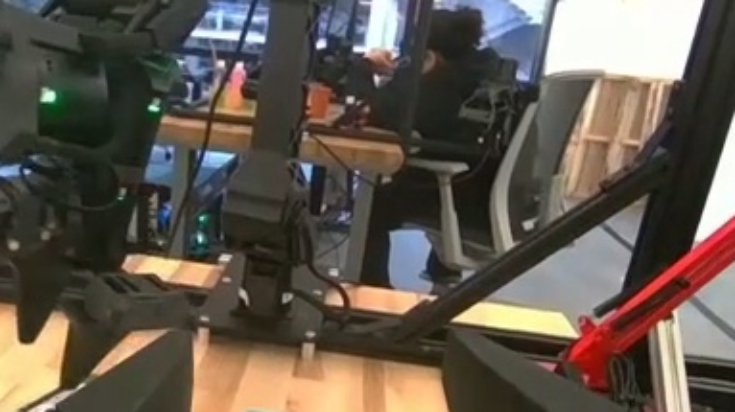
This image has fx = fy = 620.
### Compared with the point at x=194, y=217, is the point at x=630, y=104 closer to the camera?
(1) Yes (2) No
(2) No

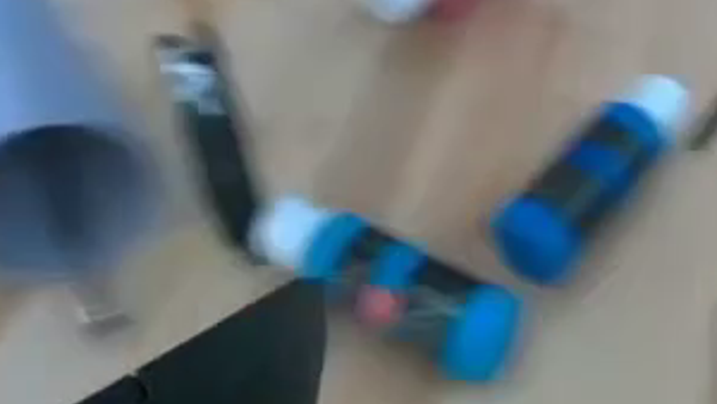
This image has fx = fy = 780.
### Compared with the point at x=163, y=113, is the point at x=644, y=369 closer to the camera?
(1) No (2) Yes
(2) Yes

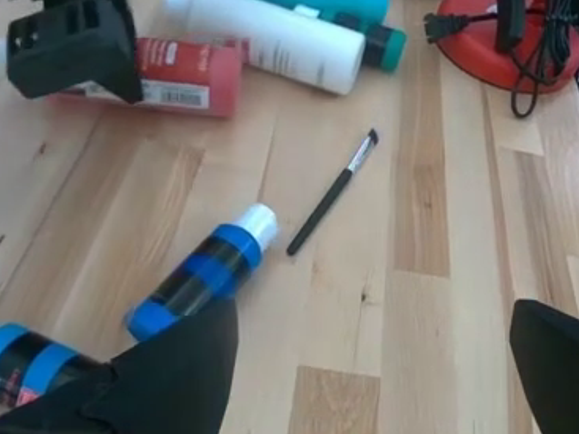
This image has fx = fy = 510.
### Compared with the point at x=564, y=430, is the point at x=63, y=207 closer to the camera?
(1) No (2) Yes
(1) No

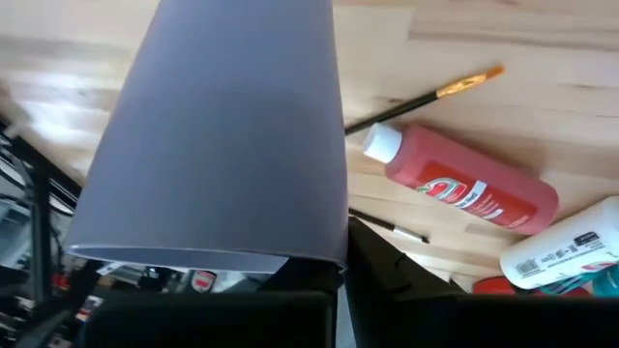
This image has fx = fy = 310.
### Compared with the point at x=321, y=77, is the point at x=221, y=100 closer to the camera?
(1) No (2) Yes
(2) Yes

